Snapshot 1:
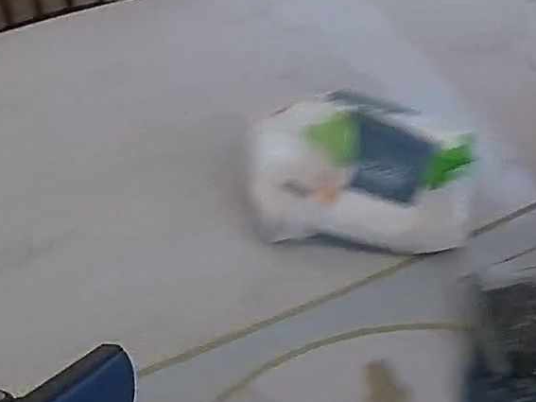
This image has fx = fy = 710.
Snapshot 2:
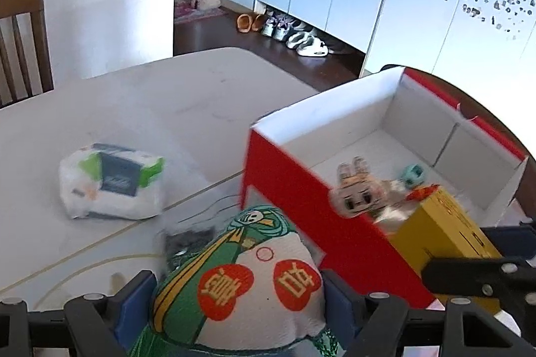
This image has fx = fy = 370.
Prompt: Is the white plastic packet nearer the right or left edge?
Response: Left

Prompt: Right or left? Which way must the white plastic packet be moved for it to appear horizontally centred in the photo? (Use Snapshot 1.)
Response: Left

